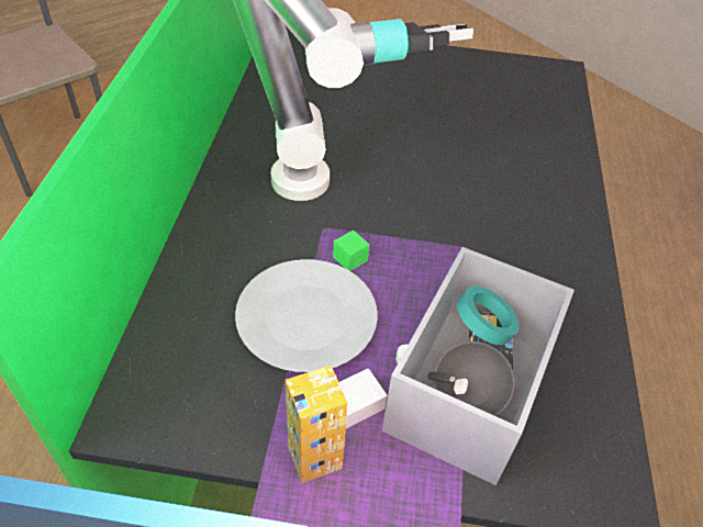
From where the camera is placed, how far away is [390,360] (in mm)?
1209

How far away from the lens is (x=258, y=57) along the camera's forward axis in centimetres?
124.4

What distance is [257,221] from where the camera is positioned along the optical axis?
4.692ft

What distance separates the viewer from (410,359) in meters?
1.04

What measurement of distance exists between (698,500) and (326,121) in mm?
1562

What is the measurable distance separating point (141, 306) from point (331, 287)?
362 millimetres

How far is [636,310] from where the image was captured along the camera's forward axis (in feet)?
8.14

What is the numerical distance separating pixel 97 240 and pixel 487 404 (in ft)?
2.25

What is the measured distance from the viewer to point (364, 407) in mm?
1095

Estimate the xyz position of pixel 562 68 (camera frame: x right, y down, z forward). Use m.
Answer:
(0.601, -0.554, 1.901)

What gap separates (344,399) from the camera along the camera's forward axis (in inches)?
36.11

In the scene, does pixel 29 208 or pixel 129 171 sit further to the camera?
pixel 129 171

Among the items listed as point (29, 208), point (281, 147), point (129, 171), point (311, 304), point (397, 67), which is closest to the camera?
point (29, 208)

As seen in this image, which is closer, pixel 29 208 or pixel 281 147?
pixel 29 208

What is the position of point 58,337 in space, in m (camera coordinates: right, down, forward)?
(-0.433, 0.110, 0.990)

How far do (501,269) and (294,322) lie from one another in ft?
1.28

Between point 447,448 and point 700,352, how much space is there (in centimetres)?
169.8

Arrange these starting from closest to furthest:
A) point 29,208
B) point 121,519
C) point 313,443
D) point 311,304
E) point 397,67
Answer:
point 121,519 → point 29,208 → point 313,443 → point 311,304 → point 397,67

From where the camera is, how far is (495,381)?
3.664 ft

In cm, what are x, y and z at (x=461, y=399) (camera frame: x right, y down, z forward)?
(18.4, 22.6, 111.4)

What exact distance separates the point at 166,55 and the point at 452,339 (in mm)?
753

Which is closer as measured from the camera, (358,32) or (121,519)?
(121,519)

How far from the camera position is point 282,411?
3.706 feet
